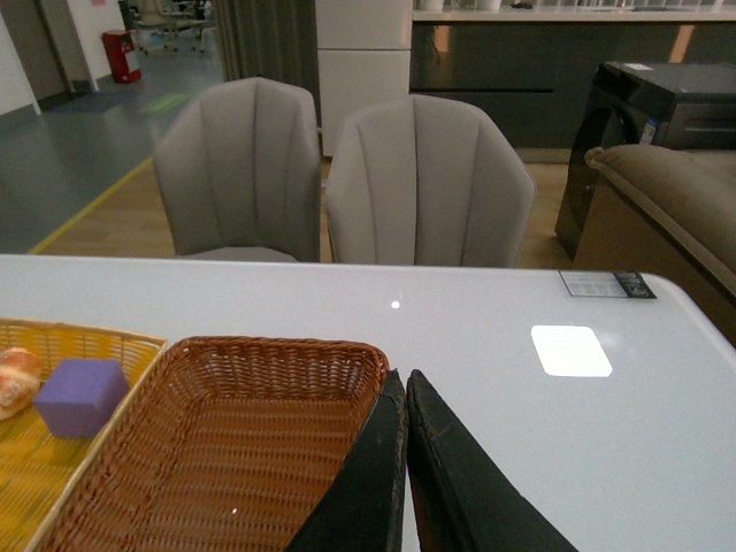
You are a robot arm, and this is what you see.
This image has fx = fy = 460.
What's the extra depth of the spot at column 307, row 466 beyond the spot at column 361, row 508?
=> 391 millimeters more distance.
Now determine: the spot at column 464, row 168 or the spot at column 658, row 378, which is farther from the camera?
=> The spot at column 464, row 168.
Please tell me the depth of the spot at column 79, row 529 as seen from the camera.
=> The depth is 361 millimeters.
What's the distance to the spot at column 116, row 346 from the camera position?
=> It's 544 millimeters away.
